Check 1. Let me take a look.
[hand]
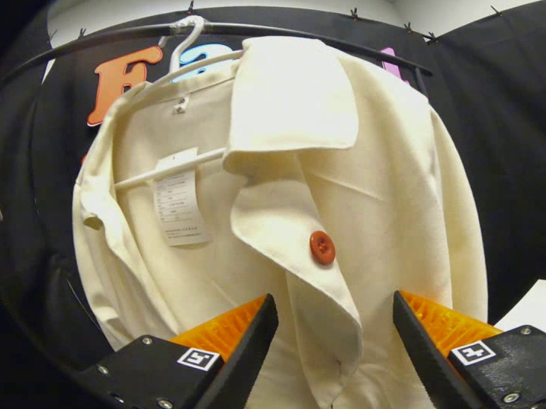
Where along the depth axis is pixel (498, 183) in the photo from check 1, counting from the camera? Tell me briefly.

Somewhere near 83.4cm.

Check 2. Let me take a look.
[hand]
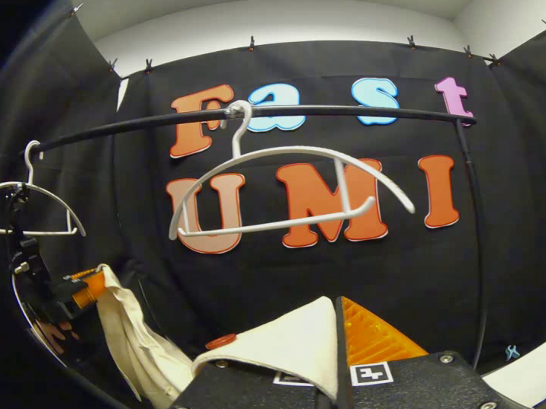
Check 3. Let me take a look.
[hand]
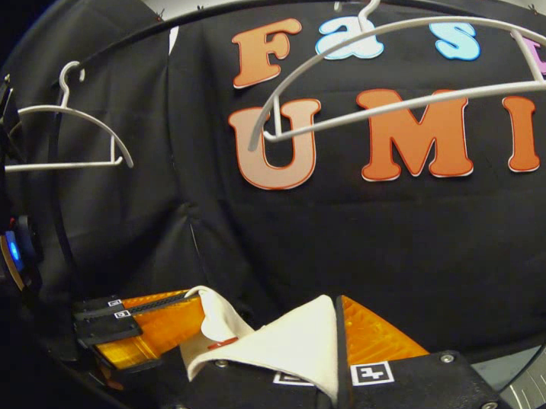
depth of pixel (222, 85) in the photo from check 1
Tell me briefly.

Looks like 19.8cm.

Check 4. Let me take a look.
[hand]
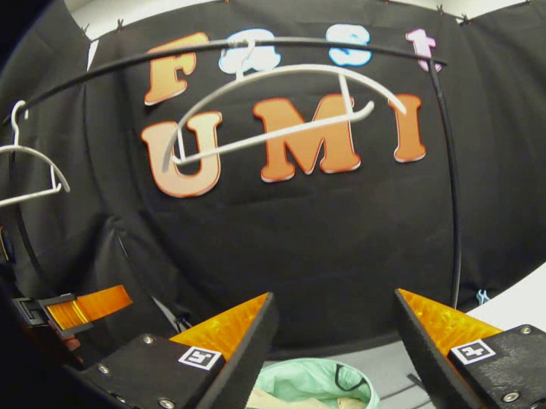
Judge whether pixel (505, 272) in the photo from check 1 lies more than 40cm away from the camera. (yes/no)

yes

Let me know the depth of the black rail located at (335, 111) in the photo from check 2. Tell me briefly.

Depth: 34.8cm.

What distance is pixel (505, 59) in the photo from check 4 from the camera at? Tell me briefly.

Roughly 61.7cm from the viewpoint.

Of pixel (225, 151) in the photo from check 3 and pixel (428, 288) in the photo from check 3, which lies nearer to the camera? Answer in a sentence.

It looks like pixel (428, 288) in the photo from check 3 is nearer.

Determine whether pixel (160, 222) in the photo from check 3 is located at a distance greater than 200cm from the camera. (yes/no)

no

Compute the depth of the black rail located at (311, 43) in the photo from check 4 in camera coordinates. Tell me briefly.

Depth: 32.0cm.

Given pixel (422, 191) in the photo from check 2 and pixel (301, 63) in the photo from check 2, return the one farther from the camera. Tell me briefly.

Probably pixel (301, 63) in the photo from check 2.

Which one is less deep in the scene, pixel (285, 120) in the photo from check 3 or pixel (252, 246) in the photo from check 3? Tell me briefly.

Pixel (285, 120) in the photo from check 3, it seems.

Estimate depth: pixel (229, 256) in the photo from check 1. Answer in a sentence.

I'd say 20.2cm.

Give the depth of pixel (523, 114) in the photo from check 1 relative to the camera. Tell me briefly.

Around 61.4cm.

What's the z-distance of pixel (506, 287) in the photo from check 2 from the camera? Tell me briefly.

Roughly 67.3cm from the viewpoint.

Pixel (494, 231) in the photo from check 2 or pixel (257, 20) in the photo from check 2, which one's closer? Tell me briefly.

Pixel (494, 231) in the photo from check 2.

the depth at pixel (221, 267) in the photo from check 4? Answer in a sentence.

Its depth is about 94.3cm.

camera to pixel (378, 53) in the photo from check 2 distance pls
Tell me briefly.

Somewhere near 90.2cm.

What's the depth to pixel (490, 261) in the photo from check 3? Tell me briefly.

Somewhere near 58.5cm.

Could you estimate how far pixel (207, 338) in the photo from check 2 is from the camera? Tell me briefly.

Approximately 91.9cm.

